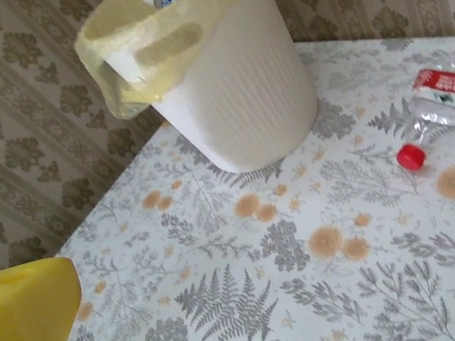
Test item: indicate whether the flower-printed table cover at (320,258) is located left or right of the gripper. right
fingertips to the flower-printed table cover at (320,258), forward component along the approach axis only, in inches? roughly 11.4 inches
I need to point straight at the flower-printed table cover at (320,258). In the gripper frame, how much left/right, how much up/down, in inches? 2.6 inches right, 10.8 inches down
